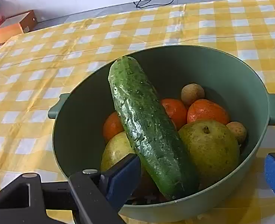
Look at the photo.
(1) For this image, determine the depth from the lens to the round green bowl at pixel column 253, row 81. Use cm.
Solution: 24.1
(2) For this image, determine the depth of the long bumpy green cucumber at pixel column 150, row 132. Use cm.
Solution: 20.9
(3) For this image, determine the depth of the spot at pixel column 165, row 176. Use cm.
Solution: 19.2
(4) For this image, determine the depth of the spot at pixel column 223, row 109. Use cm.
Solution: 29.9
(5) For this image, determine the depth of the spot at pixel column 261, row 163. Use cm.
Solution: 25.7
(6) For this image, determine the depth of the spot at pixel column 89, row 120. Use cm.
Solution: 30.1
